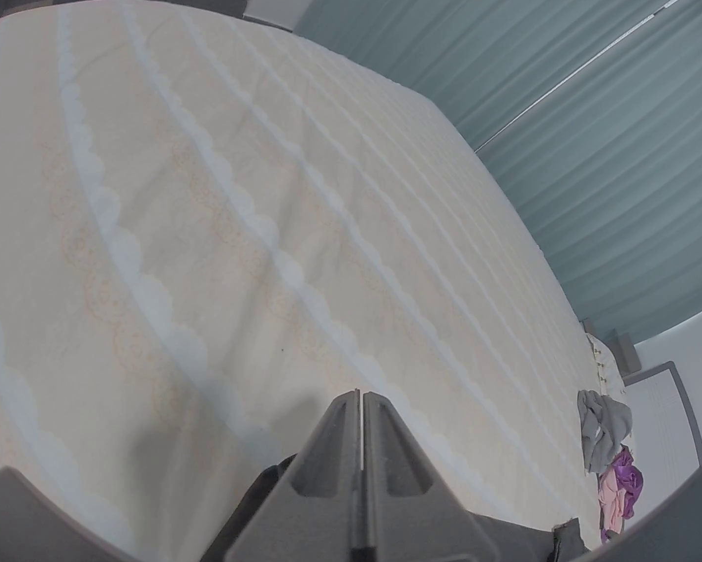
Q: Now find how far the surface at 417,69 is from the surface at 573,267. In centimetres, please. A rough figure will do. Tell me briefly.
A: The straight-line distance between the surface at 573,267 and the surface at 417,69 is 158 centimeters.
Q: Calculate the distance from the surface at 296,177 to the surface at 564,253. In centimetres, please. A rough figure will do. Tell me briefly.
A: From the surface at 296,177 to the surface at 564,253 it is 170 centimeters.
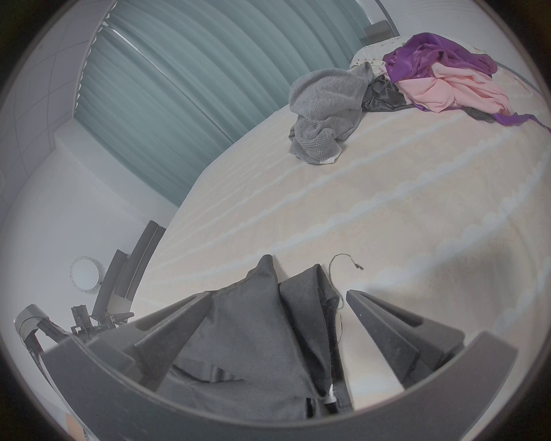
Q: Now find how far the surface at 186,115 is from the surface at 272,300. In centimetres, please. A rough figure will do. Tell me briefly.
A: The straight-line distance between the surface at 272,300 and the surface at 186,115 is 189 centimeters.
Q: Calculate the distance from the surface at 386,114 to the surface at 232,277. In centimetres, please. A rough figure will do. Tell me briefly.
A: From the surface at 386,114 to the surface at 232,277 it is 40 centimeters.
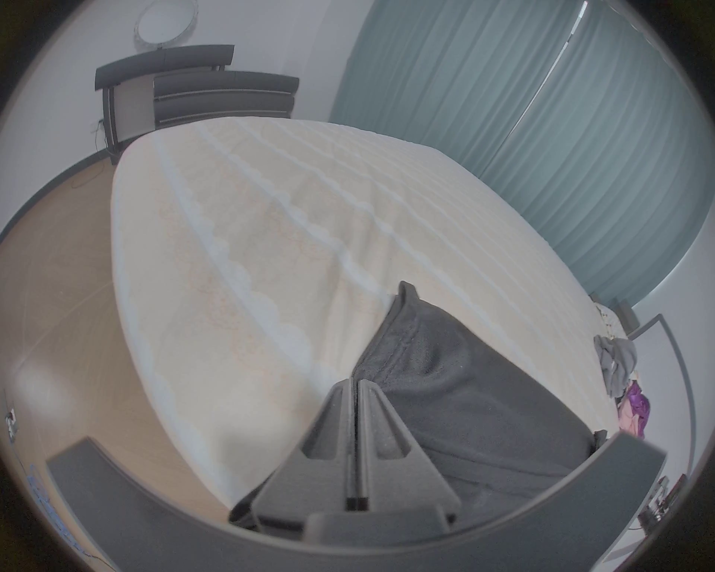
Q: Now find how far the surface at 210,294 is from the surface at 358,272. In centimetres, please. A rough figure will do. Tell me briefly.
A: The straight-line distance between the surface at 358,272 and the surface at 210,294 is 11 centimeters.
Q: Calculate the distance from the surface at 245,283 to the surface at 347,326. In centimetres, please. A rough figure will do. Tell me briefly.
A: From the surface at 245,283 to the surface at 347,326 it is 7 centimeters.
